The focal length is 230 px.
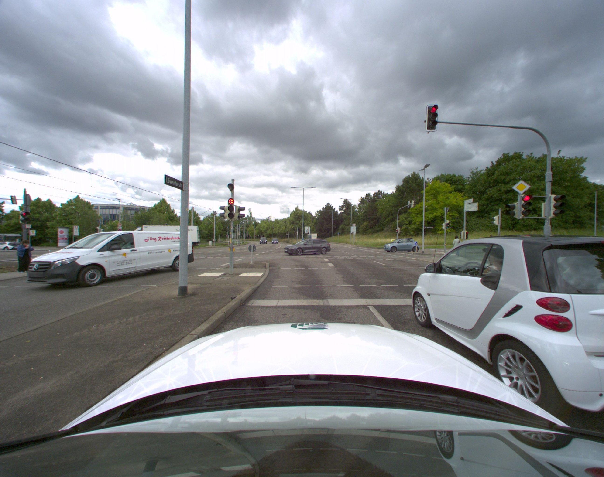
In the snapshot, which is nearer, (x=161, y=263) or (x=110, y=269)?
(x=110, y=269)

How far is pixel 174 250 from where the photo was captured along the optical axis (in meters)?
10.4

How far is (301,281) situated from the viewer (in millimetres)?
8010

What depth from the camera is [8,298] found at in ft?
19.6

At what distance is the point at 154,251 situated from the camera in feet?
31.2

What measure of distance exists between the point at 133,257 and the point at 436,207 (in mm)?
51423

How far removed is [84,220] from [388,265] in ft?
197

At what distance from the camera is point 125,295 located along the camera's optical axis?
5.61 m

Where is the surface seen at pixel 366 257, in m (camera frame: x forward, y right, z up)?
(17.49, 4.69, -1.54)

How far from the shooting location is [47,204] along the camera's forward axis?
5628 centimetres

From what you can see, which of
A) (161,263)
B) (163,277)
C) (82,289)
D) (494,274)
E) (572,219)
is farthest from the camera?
(572,219)

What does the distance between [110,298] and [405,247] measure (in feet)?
78.7

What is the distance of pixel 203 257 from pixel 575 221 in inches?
2517

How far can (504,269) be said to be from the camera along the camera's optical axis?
2283mm

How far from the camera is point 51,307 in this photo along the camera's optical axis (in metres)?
5.14

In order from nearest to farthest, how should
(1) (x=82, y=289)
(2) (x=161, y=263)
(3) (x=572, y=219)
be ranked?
(1) (x=82, y=289)
(2) (x=161, y=263)
(3) (x=572, y=219)

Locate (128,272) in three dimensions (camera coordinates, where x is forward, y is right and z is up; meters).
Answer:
(8.54, -6.70, -1.31)

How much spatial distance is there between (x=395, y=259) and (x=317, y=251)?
775 cm

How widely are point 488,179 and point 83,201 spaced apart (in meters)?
95.1

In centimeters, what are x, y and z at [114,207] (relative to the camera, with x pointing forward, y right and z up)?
(7067, -5985, 915)

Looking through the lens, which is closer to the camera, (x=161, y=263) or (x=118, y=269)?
(x=118, y=269)

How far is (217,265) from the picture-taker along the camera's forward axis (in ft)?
41.9
